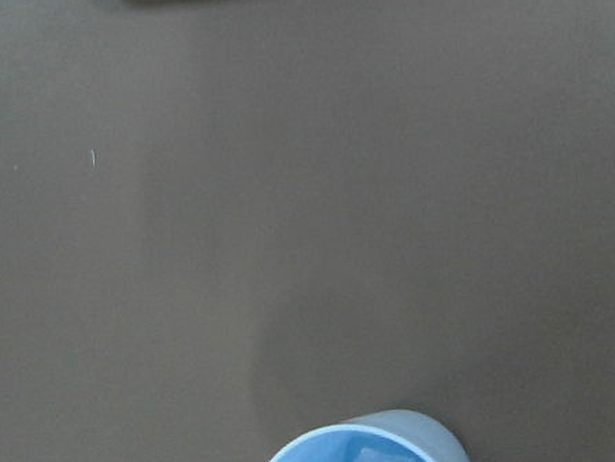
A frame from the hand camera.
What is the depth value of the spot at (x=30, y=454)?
33.9 centimeters.
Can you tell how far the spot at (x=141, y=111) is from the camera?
33.3 centimeters.
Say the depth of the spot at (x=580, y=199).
26.1 centimeters.
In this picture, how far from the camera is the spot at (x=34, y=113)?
35.6 centimeters.
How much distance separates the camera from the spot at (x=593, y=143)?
26.0 centimeters.
